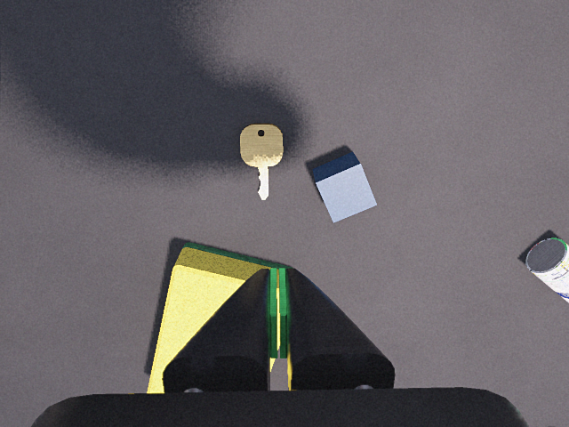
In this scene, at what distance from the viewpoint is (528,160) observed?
9.72 inches

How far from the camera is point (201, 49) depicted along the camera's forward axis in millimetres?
222

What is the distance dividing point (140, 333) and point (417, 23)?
0.856 ft

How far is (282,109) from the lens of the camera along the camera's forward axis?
0.769ft

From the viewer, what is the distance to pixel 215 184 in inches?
9.87

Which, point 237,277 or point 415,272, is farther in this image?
point 415,272

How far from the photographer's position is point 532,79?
229mm

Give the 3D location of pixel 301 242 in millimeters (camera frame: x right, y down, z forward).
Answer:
(11, 18, 266)

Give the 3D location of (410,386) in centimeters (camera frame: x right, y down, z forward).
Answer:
(9.4, 13.0, 31.3)

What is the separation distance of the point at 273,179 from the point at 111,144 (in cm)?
9.6

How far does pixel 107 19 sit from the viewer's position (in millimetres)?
216

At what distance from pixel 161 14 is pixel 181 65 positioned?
0.026m

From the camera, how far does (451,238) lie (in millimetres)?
266

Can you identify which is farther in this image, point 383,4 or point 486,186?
point 486,186

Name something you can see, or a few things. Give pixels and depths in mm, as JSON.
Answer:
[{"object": "key", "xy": [261, 150], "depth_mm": 239}, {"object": "block", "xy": [344, 187], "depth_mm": 225}]

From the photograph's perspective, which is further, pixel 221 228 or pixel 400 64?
pixel 221 228

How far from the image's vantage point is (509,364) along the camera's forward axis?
12.05 inches

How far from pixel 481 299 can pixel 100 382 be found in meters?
0.280
